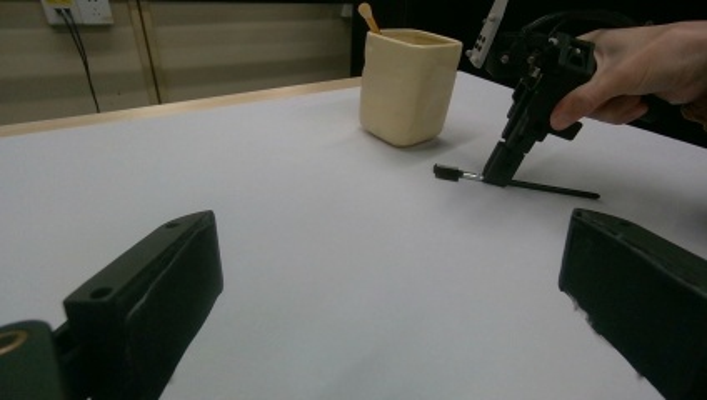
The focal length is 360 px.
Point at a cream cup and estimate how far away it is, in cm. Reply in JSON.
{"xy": [409, 82], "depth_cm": 36.0}
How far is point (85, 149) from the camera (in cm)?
34.2
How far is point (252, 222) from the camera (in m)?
0.28
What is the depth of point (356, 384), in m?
0.18
